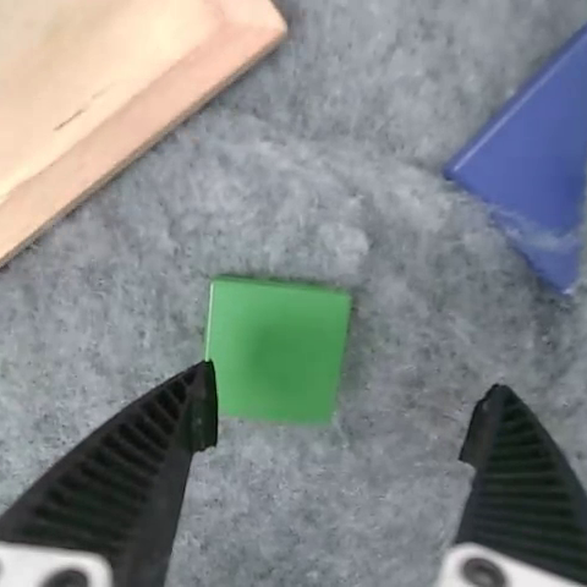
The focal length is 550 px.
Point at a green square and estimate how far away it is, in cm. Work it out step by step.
Position in the image: (275, 349)
Edges: (268, 420), (282, 281)
Size in pixels = √((282 − 268)² + (420 − 281)²) = 140 px
Real size ≈ 3.7 cm
Depth = focal length × real size ÷ size in pixels = 550 × 3.7 ÷ 140 = 14.5 cm
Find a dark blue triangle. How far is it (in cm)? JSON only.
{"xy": [542, 164], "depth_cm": 13.5}
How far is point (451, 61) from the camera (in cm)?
13.5
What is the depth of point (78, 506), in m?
0.085
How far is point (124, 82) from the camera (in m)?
0.130
